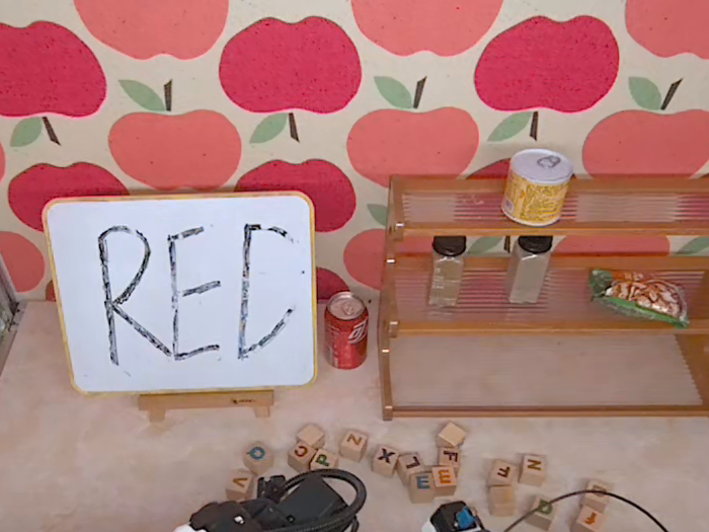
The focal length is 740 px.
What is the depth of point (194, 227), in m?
0.950
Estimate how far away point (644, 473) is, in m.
1.031
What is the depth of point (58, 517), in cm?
98.1
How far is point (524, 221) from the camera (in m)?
0.909
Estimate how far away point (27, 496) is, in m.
1.003
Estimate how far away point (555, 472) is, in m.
1.022
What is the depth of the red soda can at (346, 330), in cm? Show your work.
Real size ~ 12.2 cm
Edges: (346, 291), (346, 369)
Apparent size = 369 - 291 = 78 px
Depth = focal length * real size / apparent size = 740 * 12.2 / 78 = 115.7 cm
